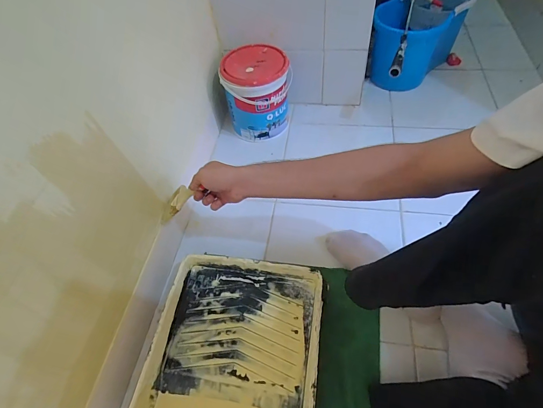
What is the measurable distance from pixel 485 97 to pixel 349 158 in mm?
763

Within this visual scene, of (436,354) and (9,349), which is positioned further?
(436,354)

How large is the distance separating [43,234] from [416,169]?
46.6cm

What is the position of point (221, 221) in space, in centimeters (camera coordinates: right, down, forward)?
(-12.1, 4.2, 76.3)

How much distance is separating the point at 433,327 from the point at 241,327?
35.2 centimetres

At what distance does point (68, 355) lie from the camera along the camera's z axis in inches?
17.01

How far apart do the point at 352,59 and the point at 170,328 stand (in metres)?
0.793

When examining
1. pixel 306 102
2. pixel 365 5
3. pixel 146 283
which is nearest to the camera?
pixel 146 283

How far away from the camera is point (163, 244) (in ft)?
2.318

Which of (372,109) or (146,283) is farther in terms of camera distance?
(372,109)

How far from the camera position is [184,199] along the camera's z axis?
0.607 meters

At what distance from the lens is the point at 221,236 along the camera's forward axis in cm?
74.5

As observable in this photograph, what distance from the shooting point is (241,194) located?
1.674 feet

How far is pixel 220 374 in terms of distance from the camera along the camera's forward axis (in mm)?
547

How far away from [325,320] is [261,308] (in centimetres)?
12.5

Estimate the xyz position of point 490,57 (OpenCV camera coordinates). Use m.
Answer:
(0.711, -0.476, 1.021)

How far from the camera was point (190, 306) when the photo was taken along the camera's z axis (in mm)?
608

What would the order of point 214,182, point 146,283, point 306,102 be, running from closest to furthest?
1. point 214,182
2. point 146,283
3. point 306,102

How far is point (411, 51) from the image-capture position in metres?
0.967

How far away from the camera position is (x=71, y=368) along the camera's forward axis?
437 millimetres

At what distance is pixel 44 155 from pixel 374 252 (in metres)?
0.573

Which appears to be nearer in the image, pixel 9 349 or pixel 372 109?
pixel 9 349

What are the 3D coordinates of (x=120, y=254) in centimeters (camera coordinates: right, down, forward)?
(-25.3, 8.5, 52.5)
